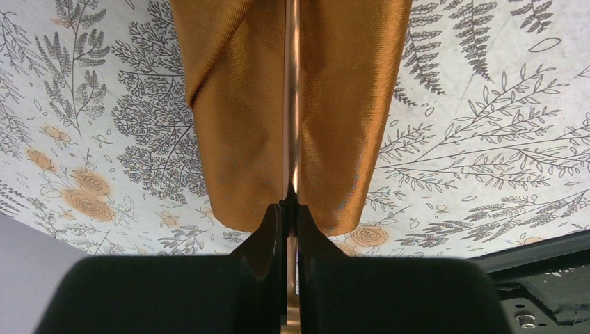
Question: Would you say the spot at pixel column 480, row 123 or the spot at pixel column 112, row 224 is farther from the camera? Answer in a sentence.
Answer: For the spot at pixel column 480, row 123 versus the spot at pixel column 112, row 224, the deeper object is the spot at pixel column 112, row 224.

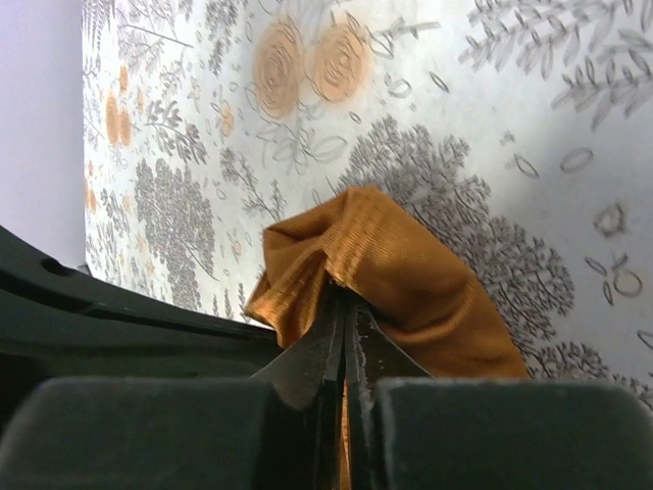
Question: Would you say the spot at pixel column 306, row 94 or the spot at pixel column 5, row 201 is farther from the camera? Answer in a sentence.
Answer: For the spot at pixel column 306, row 94 versus the spot at pixel column 5, row 201, the deeper object is the spot at pixel column 5, row 201.

